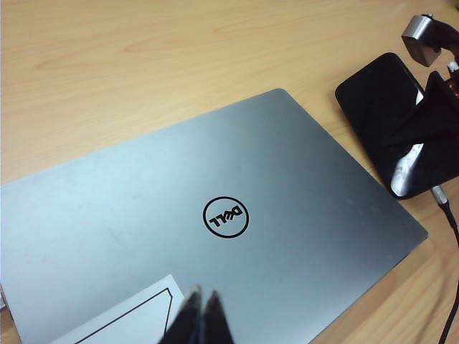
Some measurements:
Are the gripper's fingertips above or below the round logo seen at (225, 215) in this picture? below
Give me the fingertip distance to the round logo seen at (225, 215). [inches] ~7.3 inches
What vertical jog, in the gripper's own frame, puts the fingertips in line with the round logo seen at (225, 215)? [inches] down by 3.5 inches
